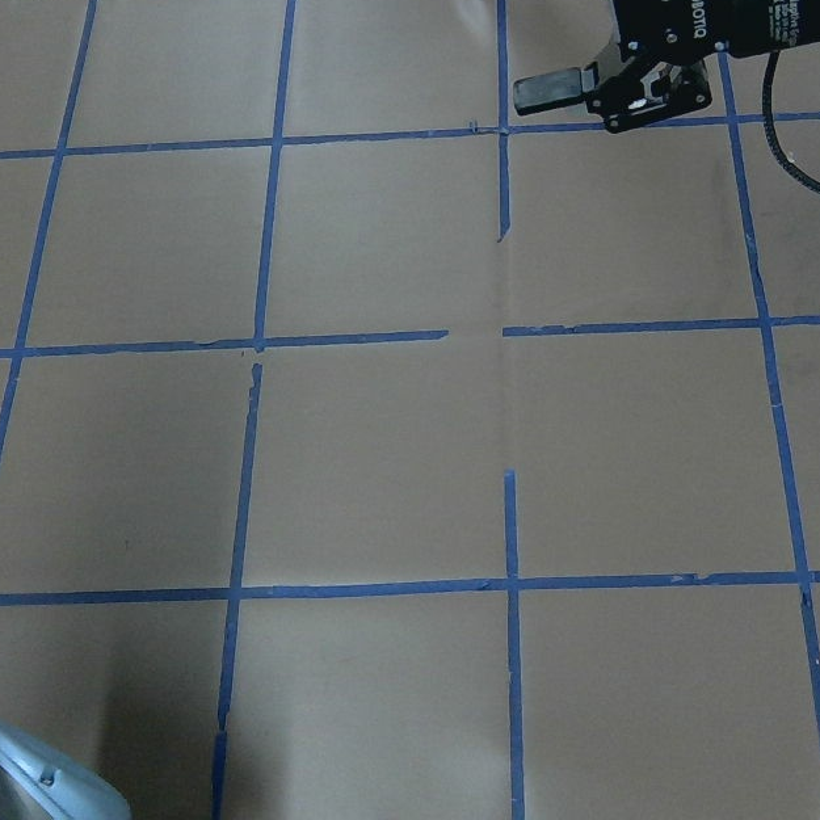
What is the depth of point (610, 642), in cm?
76.4
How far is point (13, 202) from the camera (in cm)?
98.4
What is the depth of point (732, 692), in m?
0.74
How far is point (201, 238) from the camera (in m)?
0.95
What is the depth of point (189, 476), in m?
0.84
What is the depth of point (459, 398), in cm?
85.9
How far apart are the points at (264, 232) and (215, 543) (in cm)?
32.1
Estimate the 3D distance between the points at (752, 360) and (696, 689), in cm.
30.1
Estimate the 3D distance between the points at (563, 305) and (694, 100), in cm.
41.5
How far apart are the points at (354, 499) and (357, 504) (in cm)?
0.6
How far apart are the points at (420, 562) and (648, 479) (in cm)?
21.5
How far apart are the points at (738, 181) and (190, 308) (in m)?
0.57
